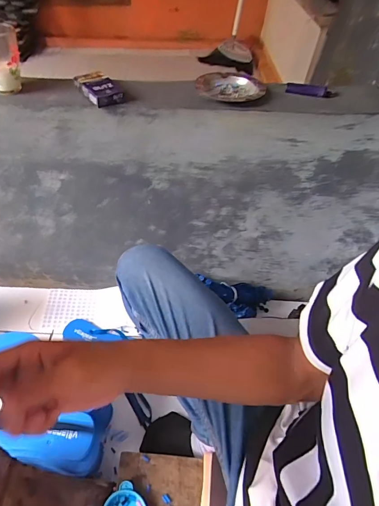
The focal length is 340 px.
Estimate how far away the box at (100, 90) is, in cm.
58.6
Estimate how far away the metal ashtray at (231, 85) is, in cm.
59.4
